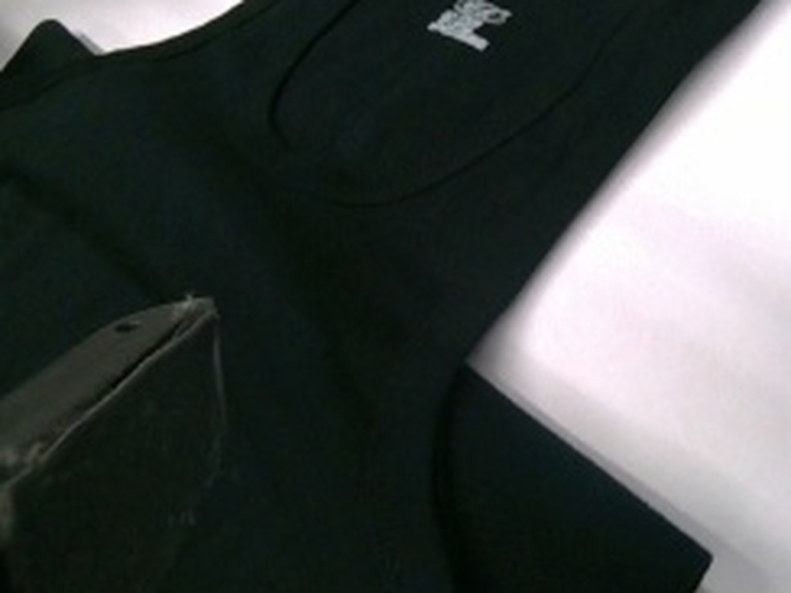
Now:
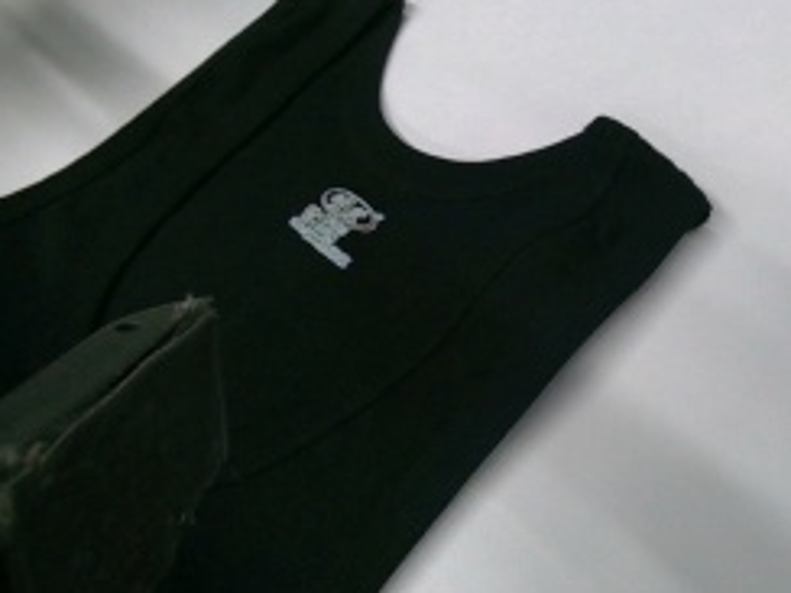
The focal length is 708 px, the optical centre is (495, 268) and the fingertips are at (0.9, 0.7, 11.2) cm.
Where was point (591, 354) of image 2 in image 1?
[690, 89]
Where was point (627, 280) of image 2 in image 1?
[715, 33]
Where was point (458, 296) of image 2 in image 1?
[584, 55]
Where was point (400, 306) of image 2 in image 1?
[534, 67]
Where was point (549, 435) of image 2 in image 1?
[661, 151]
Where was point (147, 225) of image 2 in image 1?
[305, 41]
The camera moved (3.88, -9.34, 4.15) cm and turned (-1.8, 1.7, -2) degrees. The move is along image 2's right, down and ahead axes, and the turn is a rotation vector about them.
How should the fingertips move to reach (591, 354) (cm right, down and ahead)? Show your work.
Match in image 1: (690, 89)
Lens distortion: small
With the camera's turn undone = (690, 89) rotated by (1.8, -1.7, 2) degrees = (676, 73)
Shift in y = 73 - 354 = -281 px
Pixels from centre = 73 - 268 = -195 px
Depth = (focal length × move down - pixels from centre × move ahead) / shift = (708 × (-9.34) - (-195) × 4.15) / (-281) = (-6612.72 - (-809.25)) / (-281) = -5803.47 / (-281) = 20.7 cm
Right of the camera = (x - centre x) × depth / focal length = (591 - 495) × 20.7 / 708 = 2.8 cm
Down from the camera = (y - centre y) × depth / focal length = (354 - 268) × 20.7 / 708 = 2.5 cm
From the fingertips = (right, down, depth) - fingertips = (2.8, 2.5, 20.7) - (0.9, 0.7, 11.2) = (1.9, 1.8, 9.5) cm
Is that point where the fingertips would close? no
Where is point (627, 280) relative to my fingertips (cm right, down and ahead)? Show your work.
Match in image 1: (715, 33)
Lens distortion: small
With the camera's turn undone = (715, 33) rotated by (1.8, -1.7, 2) degrees = (703, 18)
Shift in y = 18 - 280 = -262 px
Pixels from centre = 18 - 268 = -250 px
Depth = (focal length × move down - pixels from centre × move ahead) / shift = (708 × (-9.34) - (-250) × 4.15) / (-262) = (-6612.72 - (-1037.5)) / (-262) = -5575.22 / (-262) = 21.3 cm
Right of the camera = (x - centre x) × depth / focal length = (627 - 495) × 21.3 / 708 = 4.0 cm
Down from the camera = (y - centre y) × depth / focal length = (280 - 268) × 21.3 / 708 = 0.4 cm
From the fingertips = (right, down, depth) - fingertips = (4.0, 0.4, 21.3) - (0.9, 0.7, 11.2) = (3.1, -0.3, 10.1) cm
Is that point where the fingertips would close? no
